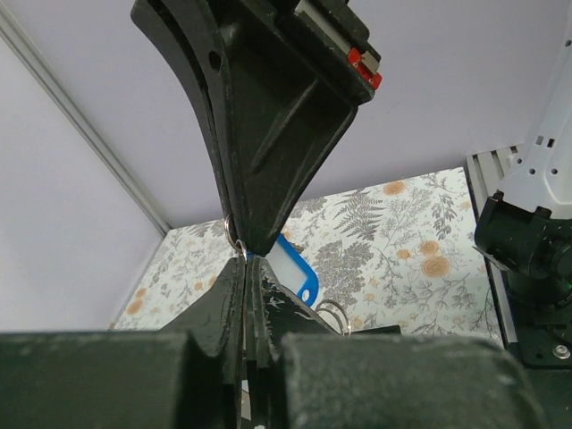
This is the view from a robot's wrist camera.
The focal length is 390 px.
depth at pixel column 399, row 410 = 30 millimeters
estimated 3D distance, pixel column 399, row 287 to pixel column 399, row 410 = 578 millimeters
pixel column 198, row 152 depth from viewpoint = 840 millimeters
pixel column 15, row 197 camera distance = 678 millimeters
camera-to-pixel column 226, row 277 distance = 117 millimeters
pixel column 6, row 50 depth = 709 millimeters
